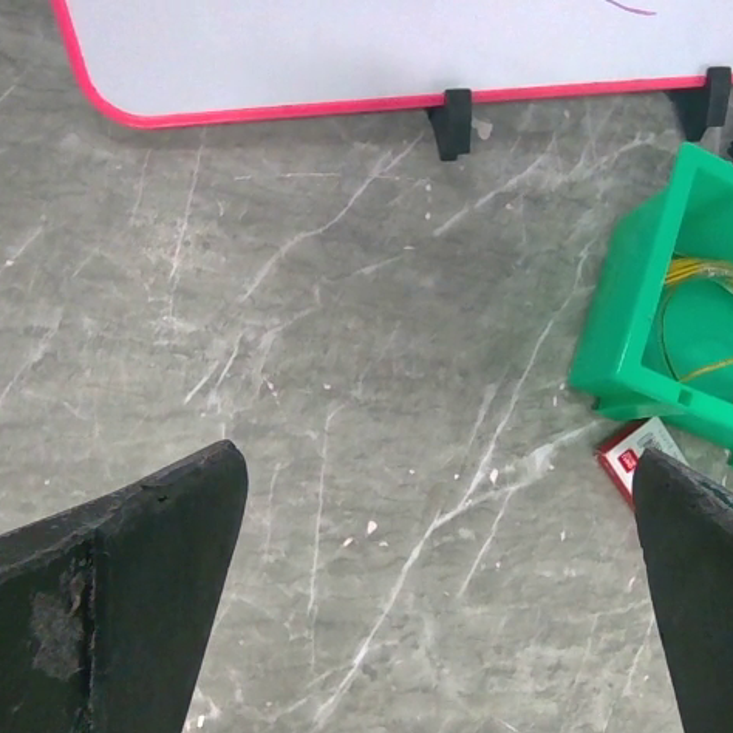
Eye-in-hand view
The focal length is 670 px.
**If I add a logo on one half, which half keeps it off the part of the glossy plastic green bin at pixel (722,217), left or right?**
left

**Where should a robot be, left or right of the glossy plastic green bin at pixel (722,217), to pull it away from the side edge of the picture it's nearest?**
left

